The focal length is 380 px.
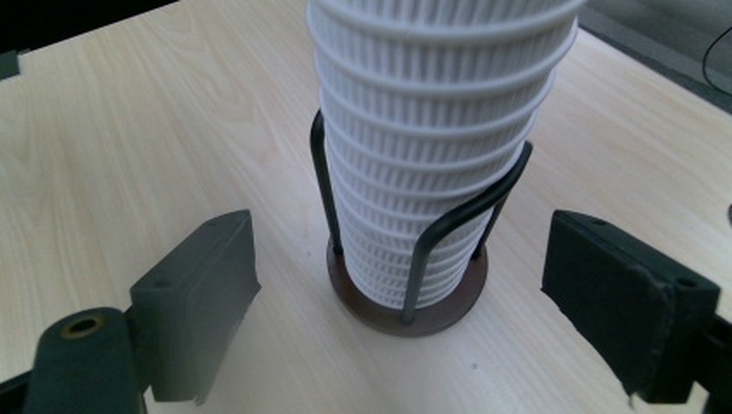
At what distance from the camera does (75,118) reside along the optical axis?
35.1 centimetres

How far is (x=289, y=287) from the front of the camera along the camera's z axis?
0.832 feet

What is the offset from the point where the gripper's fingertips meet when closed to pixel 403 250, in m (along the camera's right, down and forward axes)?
(0.008, 0.013, 0.055)

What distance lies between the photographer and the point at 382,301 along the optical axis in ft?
0.743

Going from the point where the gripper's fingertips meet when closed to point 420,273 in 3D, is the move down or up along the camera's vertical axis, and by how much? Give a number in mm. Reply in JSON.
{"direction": "down", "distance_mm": 22}

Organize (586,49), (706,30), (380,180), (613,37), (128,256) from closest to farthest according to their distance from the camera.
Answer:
1. (380,180)
2. (128,256)
3. (586,49)
4. (706,30)
5. (613,37)

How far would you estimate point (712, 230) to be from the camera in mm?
268

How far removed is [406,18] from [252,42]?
369mm

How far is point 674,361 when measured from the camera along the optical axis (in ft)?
0.217

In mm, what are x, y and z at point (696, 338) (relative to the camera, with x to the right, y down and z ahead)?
(58, 23, 65)

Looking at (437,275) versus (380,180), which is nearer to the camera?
(380,180)

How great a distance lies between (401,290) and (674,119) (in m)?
0.301

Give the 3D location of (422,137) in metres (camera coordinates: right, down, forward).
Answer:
(0.016, -0.020, 0.108)

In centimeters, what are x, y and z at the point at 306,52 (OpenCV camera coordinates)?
(-6.1, -16.0, 38.9)

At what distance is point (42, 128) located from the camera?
0.345 meters

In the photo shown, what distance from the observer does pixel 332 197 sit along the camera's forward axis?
19.8 cm

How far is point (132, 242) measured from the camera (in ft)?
0.907

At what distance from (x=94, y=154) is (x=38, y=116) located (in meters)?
0.088

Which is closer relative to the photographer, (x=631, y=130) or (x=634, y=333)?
(x=634, y=333)

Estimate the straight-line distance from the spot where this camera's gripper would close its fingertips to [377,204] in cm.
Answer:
3.3

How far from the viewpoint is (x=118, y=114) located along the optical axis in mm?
351

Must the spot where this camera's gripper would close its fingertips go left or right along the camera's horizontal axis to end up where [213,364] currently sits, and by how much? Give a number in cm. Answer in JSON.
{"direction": "left", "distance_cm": 3.9}

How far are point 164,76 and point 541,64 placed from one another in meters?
0.387

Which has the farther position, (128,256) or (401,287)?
(128,256)

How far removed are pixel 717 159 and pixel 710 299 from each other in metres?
0.331

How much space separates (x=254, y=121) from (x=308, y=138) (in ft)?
0.182

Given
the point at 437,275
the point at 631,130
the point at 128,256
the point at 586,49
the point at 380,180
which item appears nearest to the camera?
the point at 380,180
